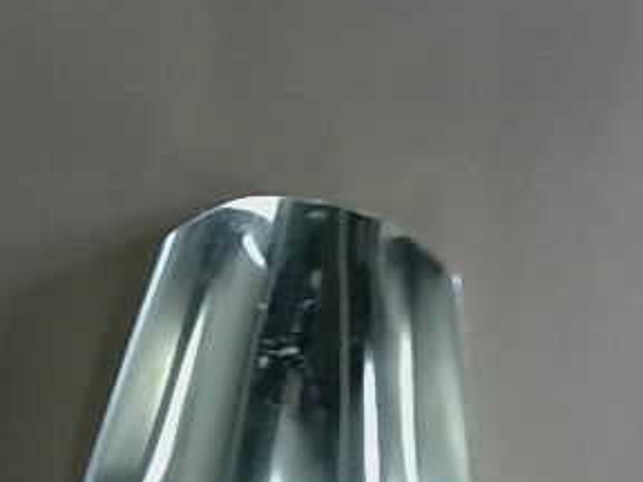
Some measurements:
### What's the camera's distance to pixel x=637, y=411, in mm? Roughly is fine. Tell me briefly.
I'd estimate 270 mm.

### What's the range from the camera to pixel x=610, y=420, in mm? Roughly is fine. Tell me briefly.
That's 269 mm.

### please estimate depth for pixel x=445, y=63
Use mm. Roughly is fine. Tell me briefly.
The depth is 260 mm.

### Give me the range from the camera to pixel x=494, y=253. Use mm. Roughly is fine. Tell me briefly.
Depth: 264 mm.

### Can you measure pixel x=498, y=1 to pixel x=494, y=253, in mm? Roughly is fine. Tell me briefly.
Approximately 63 mm.

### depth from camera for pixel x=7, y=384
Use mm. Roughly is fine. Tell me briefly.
The depth is 252 mm.

